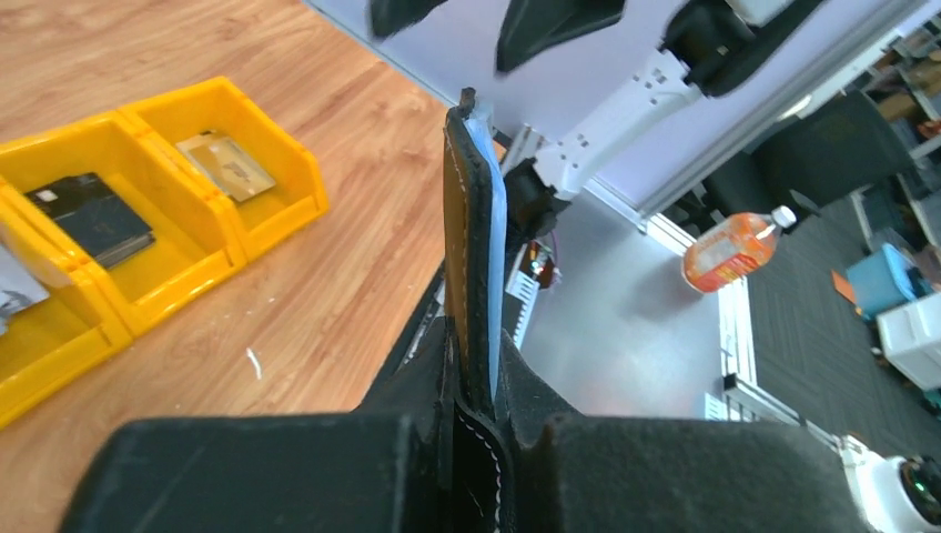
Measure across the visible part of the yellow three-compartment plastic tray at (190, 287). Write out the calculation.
Physical size ≈ 18.7 cm
Opposite edges: (52, 130), (171, 313)
Size in the image = sqrt((171 - 52)^2 + (313 - 130)^2) = 218 px
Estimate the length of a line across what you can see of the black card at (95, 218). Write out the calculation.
Physical size ≈ 9.4 cm
Opposite edges: (56, 180), (132, 253)
Size in the image = sqrt((132 - 56)^2 + (253 - 180)^2) = 105 px
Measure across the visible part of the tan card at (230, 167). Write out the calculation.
Physical size ≈ 9.8 cm
Opposite edges: (195, 136), (259, 193)
Size in the image = sqrt((259 - 195)^2 + (193 - 136)^2) = 86 px
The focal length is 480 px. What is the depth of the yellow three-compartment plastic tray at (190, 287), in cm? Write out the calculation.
Distance = focal length * physical size / size in the image = 480 * 18.7 / 218 = 41.2 cm
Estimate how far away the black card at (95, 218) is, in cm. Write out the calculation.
Distance = focal length * physical size / size in the image = 480 * 9.4 / 105 = 43.0 cm
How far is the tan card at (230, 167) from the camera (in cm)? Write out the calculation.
Distance = focal length * physical size / size in the image = 480 * 9.8 / 86 = 54.7 cm
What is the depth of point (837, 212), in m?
4.244
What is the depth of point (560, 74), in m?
0.829
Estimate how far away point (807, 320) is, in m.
2.929
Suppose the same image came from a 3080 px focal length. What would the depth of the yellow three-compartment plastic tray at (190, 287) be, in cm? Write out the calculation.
Distance = focal length * physical size / size in the image = 3080 * 18.7 / 218 = 264.2 cm
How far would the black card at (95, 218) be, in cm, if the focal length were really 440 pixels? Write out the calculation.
Distance = focal length * physical size / size in the image = 440 * 9.4 / 105 = 39.4 cm
